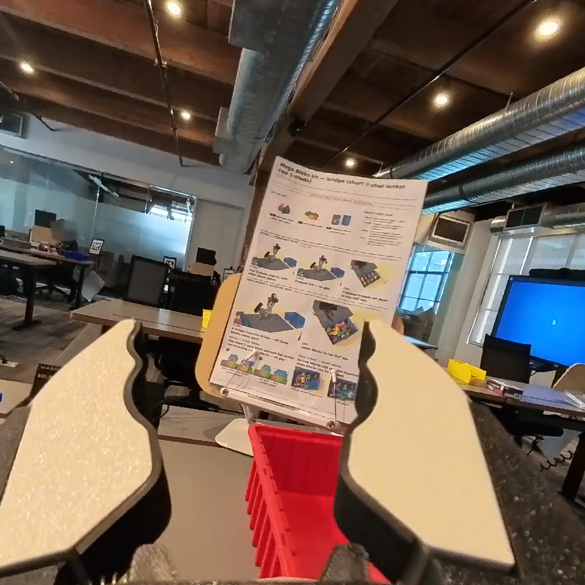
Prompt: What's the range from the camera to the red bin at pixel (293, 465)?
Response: About 22.8 in.

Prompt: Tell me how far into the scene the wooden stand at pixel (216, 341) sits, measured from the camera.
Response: About 27.4 in.

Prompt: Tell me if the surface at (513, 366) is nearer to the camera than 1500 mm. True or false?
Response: False.

